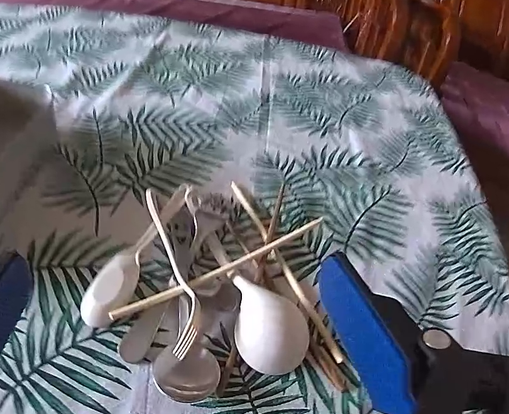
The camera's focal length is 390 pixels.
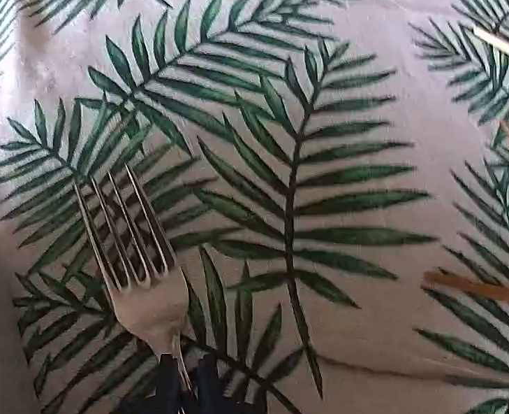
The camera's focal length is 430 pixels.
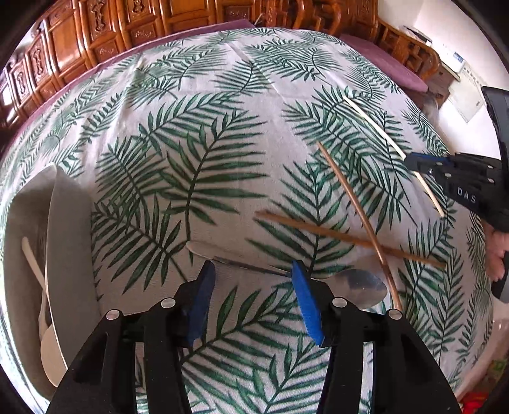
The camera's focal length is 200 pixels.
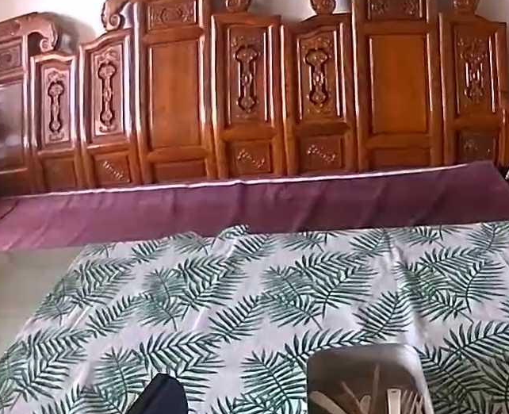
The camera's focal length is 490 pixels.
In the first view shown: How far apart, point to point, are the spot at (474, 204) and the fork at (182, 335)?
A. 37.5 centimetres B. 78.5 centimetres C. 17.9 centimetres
A
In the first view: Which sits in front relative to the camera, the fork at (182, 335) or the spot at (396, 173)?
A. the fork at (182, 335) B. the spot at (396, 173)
A
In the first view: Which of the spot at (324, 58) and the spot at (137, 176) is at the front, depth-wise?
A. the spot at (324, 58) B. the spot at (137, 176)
B
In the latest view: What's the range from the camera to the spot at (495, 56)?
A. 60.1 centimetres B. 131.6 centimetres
B
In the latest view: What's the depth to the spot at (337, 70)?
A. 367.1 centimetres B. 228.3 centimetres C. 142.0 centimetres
C
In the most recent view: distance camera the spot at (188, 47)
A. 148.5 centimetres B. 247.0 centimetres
A
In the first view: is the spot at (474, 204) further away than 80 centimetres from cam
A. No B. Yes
A
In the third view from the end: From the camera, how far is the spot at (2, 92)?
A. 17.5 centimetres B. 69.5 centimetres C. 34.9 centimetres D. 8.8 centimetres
A
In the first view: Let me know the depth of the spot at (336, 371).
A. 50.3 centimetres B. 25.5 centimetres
B
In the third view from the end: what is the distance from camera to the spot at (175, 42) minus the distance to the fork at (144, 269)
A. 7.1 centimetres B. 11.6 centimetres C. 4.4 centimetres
C
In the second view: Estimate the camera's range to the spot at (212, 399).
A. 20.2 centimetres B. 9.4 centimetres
B
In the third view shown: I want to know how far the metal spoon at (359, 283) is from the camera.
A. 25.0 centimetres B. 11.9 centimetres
B
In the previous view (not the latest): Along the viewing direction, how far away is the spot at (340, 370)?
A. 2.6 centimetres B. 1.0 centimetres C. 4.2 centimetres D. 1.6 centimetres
C
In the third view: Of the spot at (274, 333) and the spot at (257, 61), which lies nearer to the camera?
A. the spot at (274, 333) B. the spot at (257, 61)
A
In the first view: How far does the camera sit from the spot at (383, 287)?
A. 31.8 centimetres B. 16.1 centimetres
A
